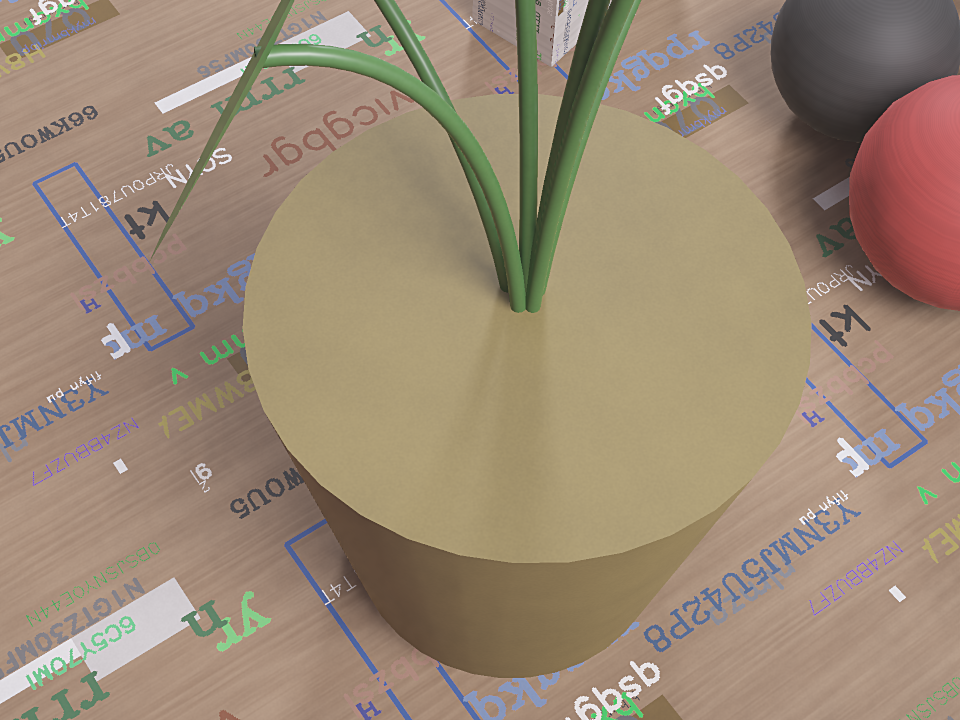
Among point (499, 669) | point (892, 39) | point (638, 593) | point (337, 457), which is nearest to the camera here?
point (337, 457)

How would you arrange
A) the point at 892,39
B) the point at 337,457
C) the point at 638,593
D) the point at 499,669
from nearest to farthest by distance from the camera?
the point at 337,457
the point at 638,593
the point at 499,669
the point at 892,39

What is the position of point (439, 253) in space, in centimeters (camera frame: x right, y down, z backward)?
(-1.0, -2.6, -37.0)

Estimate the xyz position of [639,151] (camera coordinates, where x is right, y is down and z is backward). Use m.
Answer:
(0.042, -0.054, -0.389)

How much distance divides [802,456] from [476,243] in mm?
164

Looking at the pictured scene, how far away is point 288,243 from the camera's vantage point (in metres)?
0.37

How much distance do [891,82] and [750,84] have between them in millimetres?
74

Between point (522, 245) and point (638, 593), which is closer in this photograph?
point (522, 245)

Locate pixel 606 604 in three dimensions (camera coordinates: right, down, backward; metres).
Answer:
(0.032, 0.061, -0.374)

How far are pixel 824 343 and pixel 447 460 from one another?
21.1 centimetres

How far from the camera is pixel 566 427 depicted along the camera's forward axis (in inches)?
13.53

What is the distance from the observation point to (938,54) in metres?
0.51

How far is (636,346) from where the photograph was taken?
35.6 cm

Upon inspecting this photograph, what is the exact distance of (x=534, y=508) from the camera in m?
0.33

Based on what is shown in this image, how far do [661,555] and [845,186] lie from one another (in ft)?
0.80

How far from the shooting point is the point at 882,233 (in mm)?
482

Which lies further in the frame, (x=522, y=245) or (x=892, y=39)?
(x=892, y=39)

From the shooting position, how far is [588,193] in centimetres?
38.1

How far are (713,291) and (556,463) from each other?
63 mm

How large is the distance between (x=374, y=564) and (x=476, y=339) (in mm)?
63

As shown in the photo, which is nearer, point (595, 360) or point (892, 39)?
point (595, 360)

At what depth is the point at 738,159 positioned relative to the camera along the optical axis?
0.55m

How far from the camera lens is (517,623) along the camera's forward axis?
1.237 ft
